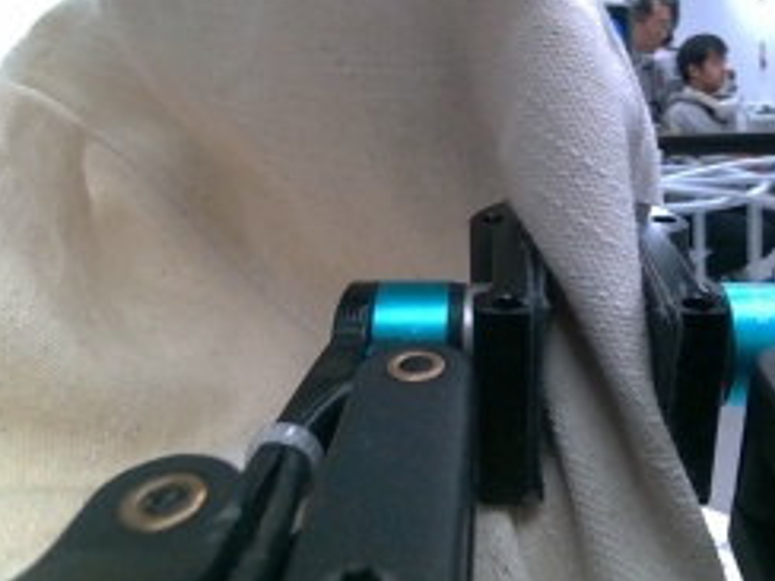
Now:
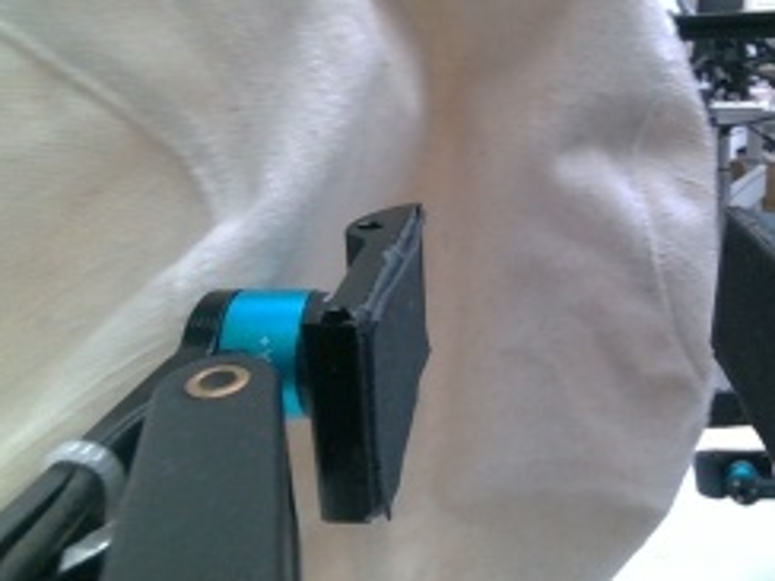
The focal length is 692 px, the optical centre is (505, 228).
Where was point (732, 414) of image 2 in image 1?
out of view
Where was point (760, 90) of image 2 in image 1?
out of view
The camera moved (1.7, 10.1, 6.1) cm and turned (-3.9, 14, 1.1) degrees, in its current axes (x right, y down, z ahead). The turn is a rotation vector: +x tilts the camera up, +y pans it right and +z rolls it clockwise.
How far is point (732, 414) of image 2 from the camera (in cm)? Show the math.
Match in image 1: out of view, so can't triangulate
Estimated depth ≈ 43.2 cm
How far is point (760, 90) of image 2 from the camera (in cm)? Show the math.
Match in image 1: out of view, so can't triangulate
Estimated depth ≈ 195.3 cm
